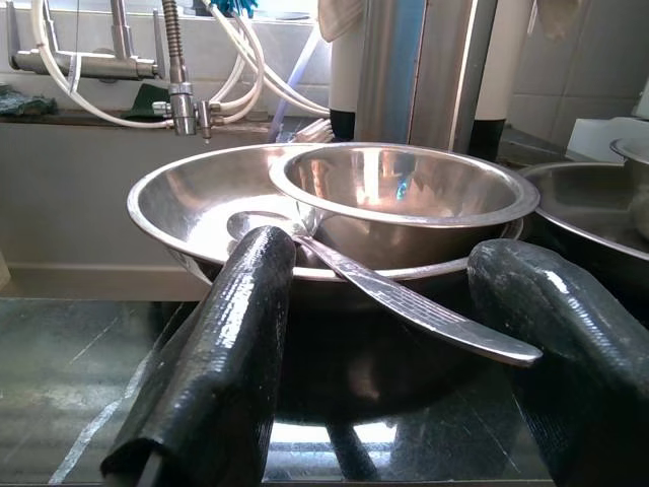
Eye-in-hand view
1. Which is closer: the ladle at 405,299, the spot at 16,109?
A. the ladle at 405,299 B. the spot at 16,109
A. the ladle at 405,299
